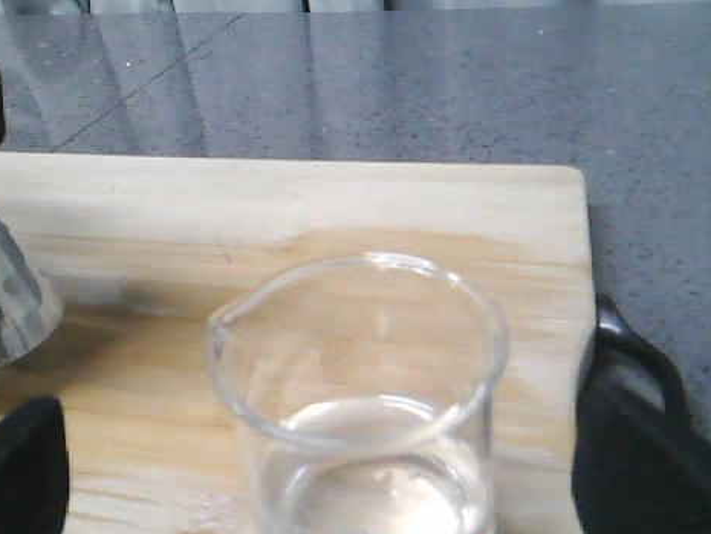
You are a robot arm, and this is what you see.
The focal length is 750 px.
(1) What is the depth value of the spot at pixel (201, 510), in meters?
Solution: approximately 0.170m
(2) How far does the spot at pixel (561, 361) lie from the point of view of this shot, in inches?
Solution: approximately 8.0in
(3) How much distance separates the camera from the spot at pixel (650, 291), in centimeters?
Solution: approximately 25.8cm
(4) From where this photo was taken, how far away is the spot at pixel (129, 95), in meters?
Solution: approximately 0.473m
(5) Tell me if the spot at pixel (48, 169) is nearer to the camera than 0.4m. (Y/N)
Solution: Y
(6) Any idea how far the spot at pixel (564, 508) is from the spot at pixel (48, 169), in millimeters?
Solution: approximately 271mm
